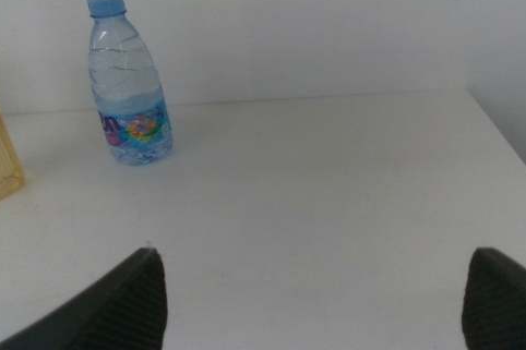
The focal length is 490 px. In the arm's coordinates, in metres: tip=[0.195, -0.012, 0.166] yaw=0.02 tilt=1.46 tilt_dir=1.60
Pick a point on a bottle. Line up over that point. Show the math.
Bottle: pixel (126, 83)
Spot straight below the gripper: below the image
Error right in the image ≈ -0.169 m
Error up in the image ≈ 0.363 m
Image right, in the arm's axes = (cos(yaw), sin(yaw)) = (cos(0.02), sin(0.02)) = (1.000, 0.020)
Image up, in the arm's axes = (-sin(yaw), cos(yaw)) = (-0.020, 1.000)
Move = error right × image right + error up × image up = -0.169 × (1.000, 0.020) + 0.363 × (-0.020, 1.000) = (-0.176, 0.360) m
New position = tip + move = (0.195, -0.012) + (-0.176, 0.360) = (0.019, 0.348) m
Length of the move = √((-0.176)² + 0.360²) = 0.401 m
Lined up before moving (within 0.02 m)? 0.401 ≥ 0.02, so no
